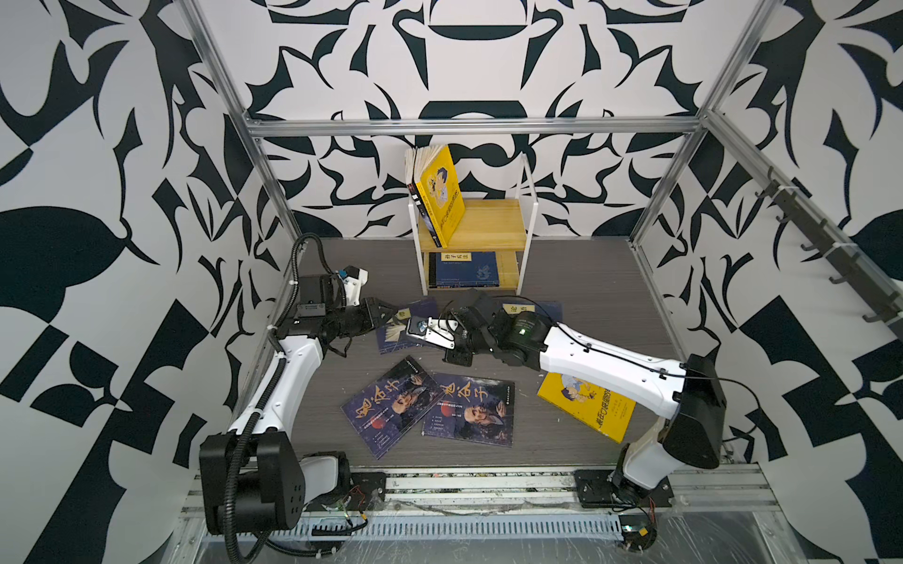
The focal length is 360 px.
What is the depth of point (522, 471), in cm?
79.0
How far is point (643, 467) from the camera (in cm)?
60.0
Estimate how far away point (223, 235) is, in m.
0.886
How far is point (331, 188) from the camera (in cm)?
112.9
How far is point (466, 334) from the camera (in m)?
0.636
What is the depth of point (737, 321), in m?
0.850
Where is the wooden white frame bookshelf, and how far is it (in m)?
(489, 246), 0.942 m
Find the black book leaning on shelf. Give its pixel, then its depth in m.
(413, 187), 0.785 m
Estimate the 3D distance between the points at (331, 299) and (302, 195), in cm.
60.9
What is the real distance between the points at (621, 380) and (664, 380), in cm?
5.1
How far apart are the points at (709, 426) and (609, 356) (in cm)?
13.3
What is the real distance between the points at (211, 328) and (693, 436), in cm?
96.1
